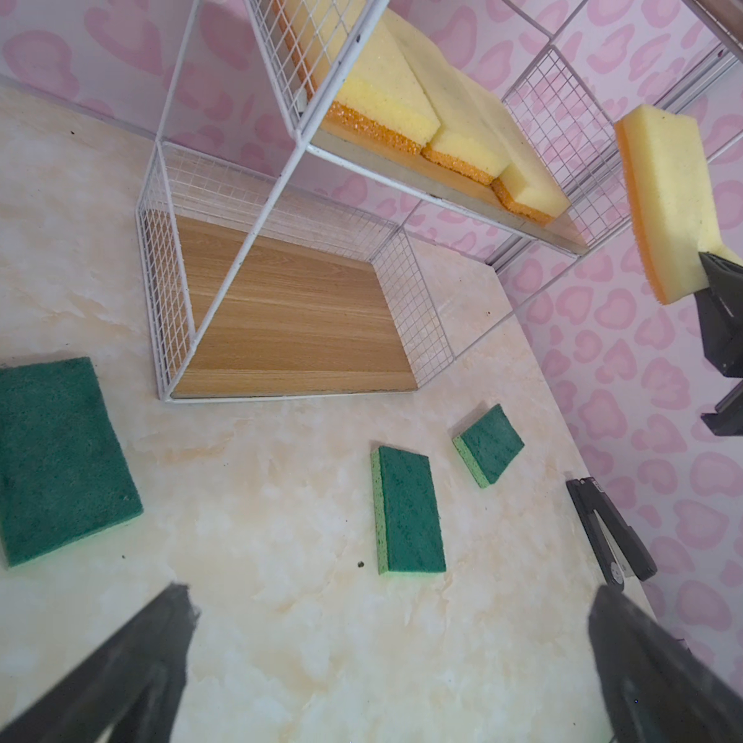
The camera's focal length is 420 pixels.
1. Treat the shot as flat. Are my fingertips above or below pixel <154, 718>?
Above
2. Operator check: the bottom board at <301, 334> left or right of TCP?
Left
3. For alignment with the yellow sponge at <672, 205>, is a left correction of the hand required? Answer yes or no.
No
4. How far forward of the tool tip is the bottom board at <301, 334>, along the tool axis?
Approx. 35.9 cm
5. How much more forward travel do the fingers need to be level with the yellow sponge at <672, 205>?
Approx. 21.0 cm
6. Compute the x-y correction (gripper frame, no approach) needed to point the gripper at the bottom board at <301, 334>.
Left: 8.7 cm, down: 8.0 cm
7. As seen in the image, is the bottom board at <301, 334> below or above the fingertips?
Above
